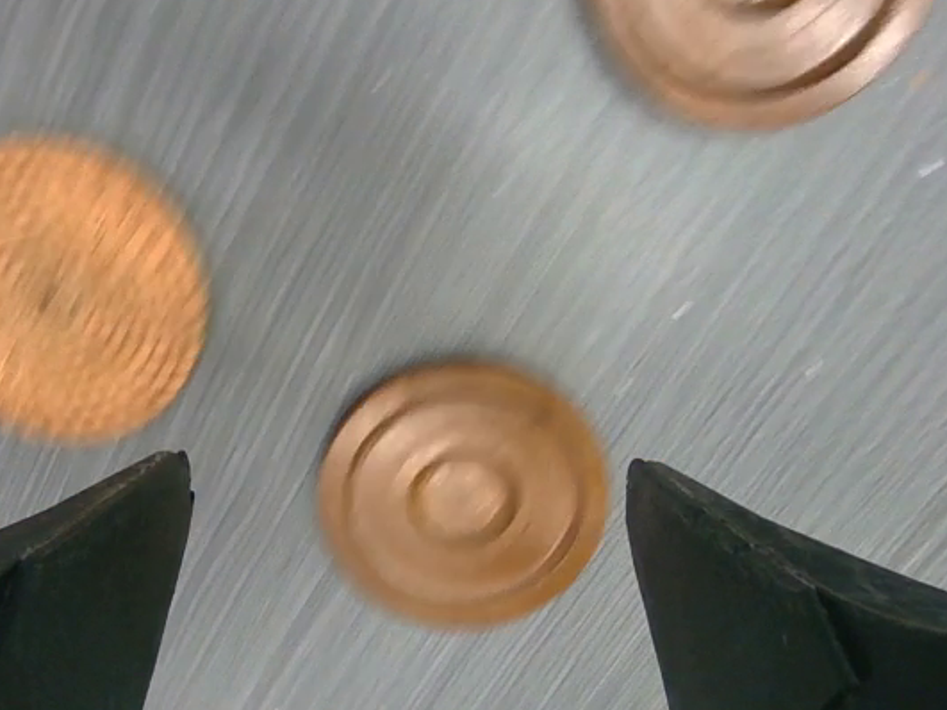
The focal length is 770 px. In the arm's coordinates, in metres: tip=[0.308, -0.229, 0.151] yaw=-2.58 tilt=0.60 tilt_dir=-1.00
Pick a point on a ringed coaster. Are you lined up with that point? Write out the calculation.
Ringed coaster: at (464, 471)
Where the gripper would land, going straight down: (413, 328)
Gap right in the picture ≈ 0.019 m
Gap up in the picture ≈ -0.053 m
Picture right, in the arm's axes = (cos(yaw), sin(yaw)) = (cos(-2.58), sin(-2.58)) = (-0.846, -0.533)
Picture up, in the arm's axes = (-sin(yaw), cos(yaw)) = (0.533, -0.846)
Move = gap right * picture right + gap up * picture up = 0.019 * (-0.846, -0.533) + (-0.053) * (0.533, -0.846) = (-0.044, 0.035) m
Target = tip + move = (0.308, -0.229) + (-0.044, 0.035) = (0.264, -0.194) m
Length of the move = sqrt((-0.044)^2 + 0.035^2) = 0.056 m
Lined up (within 0.02 m)? 0.056 >= 0.02, so no
